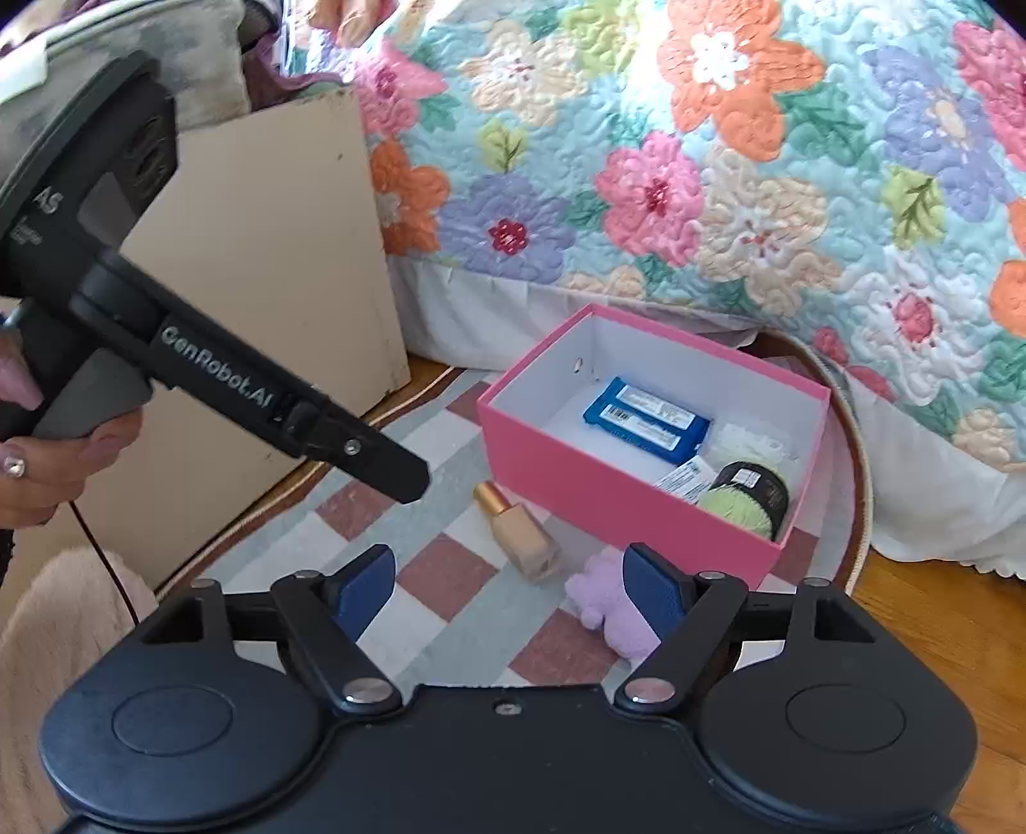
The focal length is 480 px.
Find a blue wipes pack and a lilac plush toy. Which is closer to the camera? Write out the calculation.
Blue wipes pack: at (628, 412), depth: about 51.7 cm
Lilac plush toy: at (596, 592), depth: about 36.3 cm
Comparison: 36.3 < 51.7
Closer to the camera: lilac plush toy
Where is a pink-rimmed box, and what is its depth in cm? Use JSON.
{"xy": [564, 464], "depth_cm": 39.2}
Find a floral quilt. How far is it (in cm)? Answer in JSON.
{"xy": [817, 169], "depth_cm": 27.4}
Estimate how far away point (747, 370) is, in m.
0.438
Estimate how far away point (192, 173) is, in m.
0.291
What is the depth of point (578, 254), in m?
0.533
